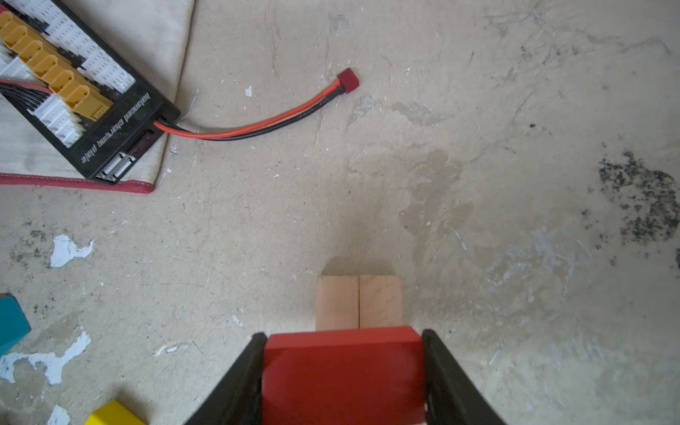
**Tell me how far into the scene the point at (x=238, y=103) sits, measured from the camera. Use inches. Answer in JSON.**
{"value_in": 7.1}

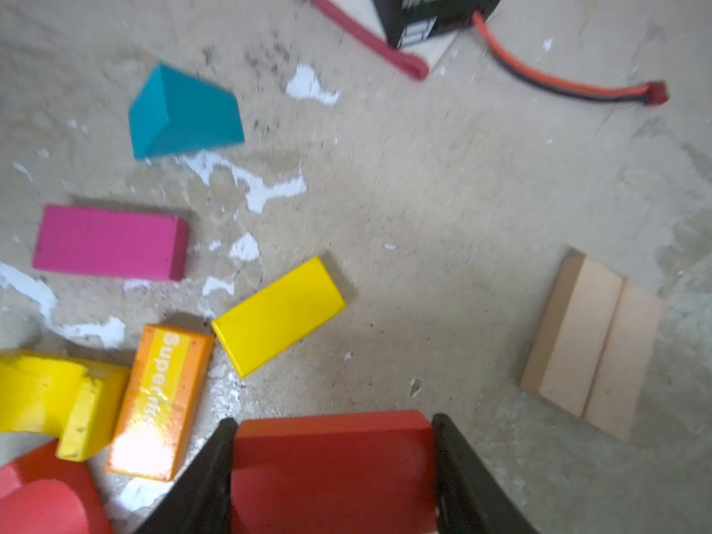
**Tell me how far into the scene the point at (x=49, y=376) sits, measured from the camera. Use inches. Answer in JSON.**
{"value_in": 4.7}

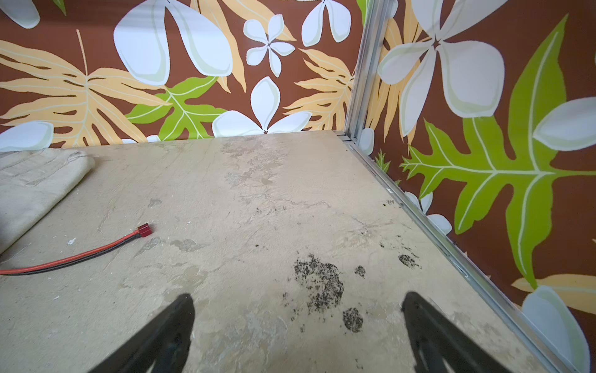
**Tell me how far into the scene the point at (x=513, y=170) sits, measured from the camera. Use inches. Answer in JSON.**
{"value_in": 9.4}

